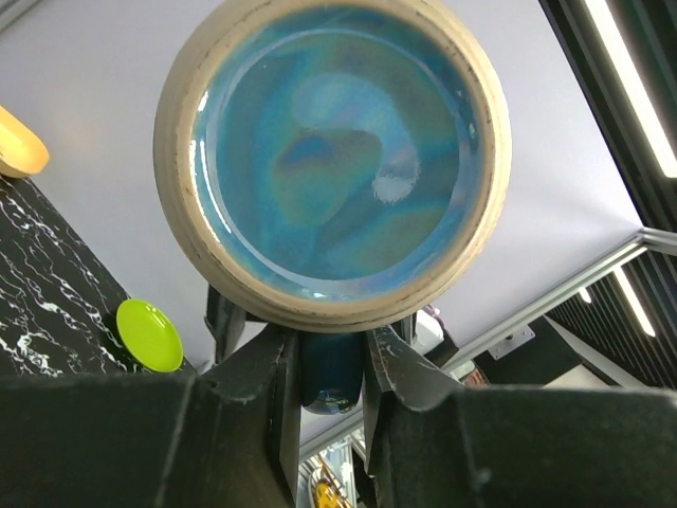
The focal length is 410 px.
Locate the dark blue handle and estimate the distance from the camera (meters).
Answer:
[331, 385], 0.111 meters

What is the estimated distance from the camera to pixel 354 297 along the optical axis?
9.5cm

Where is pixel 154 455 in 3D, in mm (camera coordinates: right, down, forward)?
(-14, 15, 30)

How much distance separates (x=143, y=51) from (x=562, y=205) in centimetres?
86.6

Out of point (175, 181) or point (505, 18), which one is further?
point (505, 18)

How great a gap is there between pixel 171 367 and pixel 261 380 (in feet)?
2.407

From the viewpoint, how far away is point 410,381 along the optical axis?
0.254 feet

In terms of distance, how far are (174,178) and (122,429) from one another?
0.066 meters

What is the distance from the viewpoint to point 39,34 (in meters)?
0.732

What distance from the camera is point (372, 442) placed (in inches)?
3.46

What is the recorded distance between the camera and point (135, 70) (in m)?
0.753

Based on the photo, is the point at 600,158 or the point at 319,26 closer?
the point at 319,26

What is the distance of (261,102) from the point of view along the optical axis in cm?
9.0

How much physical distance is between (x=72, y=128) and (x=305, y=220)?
0.871 meters

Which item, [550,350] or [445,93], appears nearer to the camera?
[445,93]

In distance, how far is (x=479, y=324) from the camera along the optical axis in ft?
2.941

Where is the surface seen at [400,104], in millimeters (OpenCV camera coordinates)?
(13, -34, 90)

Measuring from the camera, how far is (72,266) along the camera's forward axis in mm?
682
